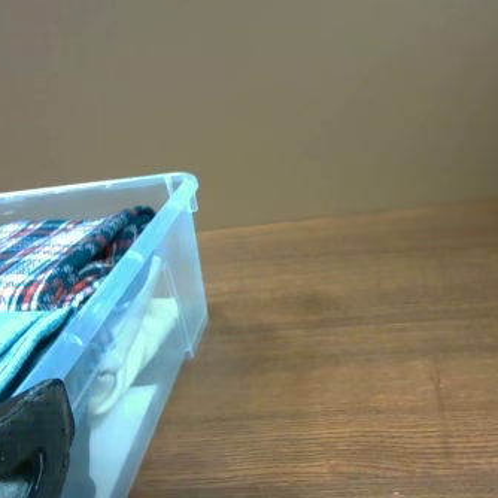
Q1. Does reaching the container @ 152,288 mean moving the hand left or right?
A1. left

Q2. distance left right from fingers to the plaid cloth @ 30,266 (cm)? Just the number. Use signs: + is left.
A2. +19.0

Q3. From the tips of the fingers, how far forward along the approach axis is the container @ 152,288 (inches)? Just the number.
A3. 8.2

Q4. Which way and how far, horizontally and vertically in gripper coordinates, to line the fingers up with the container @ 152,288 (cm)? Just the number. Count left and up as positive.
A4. (+11.2, -10.2)

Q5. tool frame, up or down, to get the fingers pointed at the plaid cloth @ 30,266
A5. down

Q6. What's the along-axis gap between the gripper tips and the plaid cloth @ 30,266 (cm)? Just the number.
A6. 20.6

